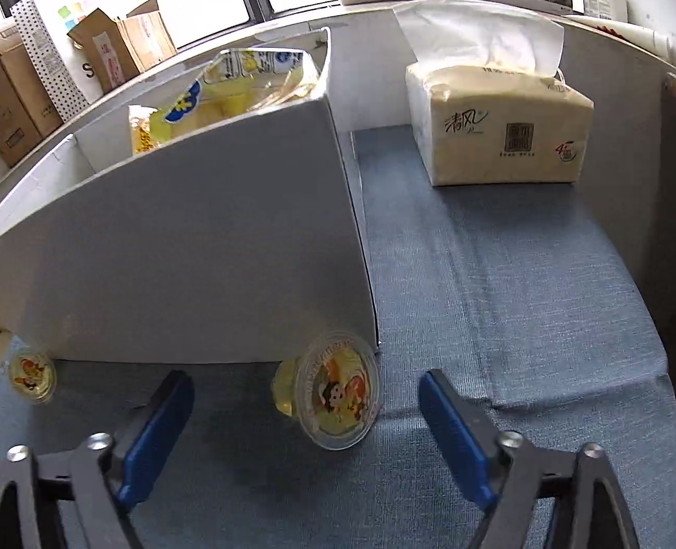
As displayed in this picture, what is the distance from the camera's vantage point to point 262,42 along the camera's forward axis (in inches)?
9.92

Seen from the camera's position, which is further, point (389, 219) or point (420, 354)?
point (389, 219)

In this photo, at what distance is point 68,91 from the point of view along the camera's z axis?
451 mm

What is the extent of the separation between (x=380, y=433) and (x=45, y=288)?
0.17m

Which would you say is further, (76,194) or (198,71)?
(198,71)

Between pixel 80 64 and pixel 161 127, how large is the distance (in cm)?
72.1

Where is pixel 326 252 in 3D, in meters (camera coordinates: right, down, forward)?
(-0.004, -0.007, 0.098)

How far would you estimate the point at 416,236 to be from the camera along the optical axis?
0.20 metres

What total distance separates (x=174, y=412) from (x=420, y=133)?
0.25m

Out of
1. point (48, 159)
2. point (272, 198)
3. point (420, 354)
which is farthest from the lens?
point (48, 159)

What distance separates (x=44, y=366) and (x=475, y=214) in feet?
1.10

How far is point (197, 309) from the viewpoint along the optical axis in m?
0.12

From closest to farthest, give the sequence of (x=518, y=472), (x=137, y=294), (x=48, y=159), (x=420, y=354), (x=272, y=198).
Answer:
(x=518, y=472)
(x=272, y=198)
(x=137, y=294)
(x=420, y=354)
(x=48, y=159)

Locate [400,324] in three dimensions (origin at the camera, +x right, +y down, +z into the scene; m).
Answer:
(0.032, 0.025, 0.159)

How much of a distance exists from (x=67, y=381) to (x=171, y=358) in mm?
113

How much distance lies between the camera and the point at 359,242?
97mm

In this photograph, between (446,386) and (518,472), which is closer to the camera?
(518,472)

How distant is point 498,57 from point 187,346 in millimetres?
280

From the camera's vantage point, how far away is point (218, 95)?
0.419ft

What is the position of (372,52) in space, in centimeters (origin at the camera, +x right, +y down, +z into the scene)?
(4.0, -21.8, 26.0)

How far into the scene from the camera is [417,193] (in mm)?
227

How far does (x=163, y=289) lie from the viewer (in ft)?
0.36

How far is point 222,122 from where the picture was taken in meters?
0.07
